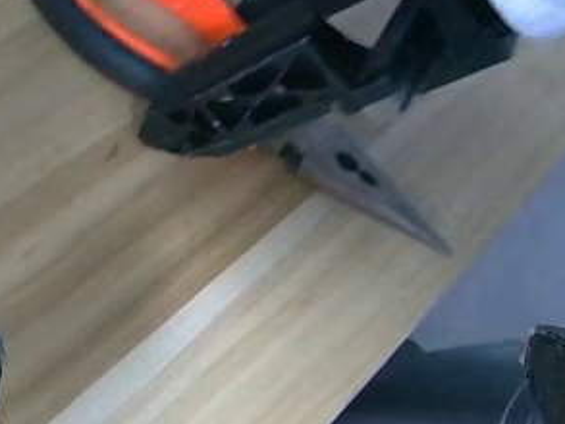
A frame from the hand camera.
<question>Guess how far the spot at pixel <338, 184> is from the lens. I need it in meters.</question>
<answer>0.250</answer>
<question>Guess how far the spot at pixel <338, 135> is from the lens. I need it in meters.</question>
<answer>0.253</answer>
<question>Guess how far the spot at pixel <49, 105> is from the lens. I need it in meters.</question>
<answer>0.248</answer>
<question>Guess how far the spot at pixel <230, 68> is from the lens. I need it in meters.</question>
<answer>0.205</answer>
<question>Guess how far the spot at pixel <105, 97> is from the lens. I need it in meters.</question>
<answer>0.258</answer>
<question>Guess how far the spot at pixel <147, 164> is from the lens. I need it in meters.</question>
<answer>0.251</answer>
